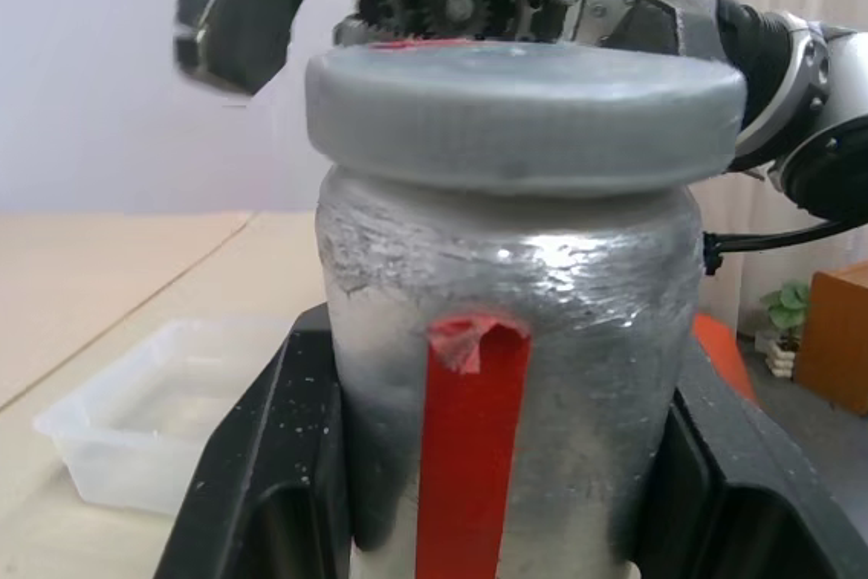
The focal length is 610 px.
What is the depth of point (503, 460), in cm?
6.2
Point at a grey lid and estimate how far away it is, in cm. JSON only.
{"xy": [673, 138], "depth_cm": 5.5}
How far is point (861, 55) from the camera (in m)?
0.24
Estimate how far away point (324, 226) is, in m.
0.07
